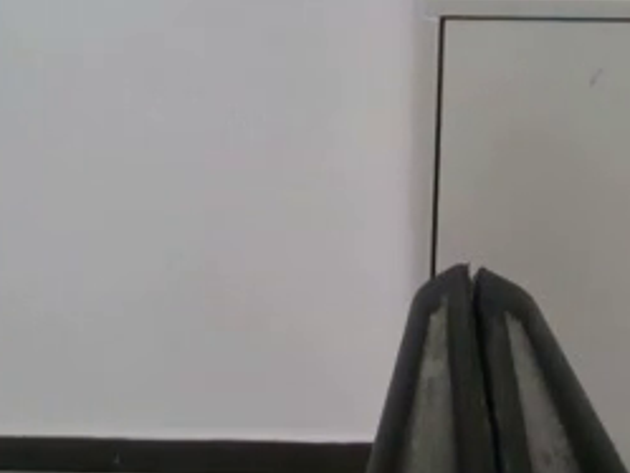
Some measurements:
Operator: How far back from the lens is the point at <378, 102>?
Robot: 740mm from the camera.
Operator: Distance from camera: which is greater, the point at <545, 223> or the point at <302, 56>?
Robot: That's the point at <302, 56>.
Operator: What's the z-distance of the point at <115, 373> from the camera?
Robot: It's roughly 979mm from the lens.
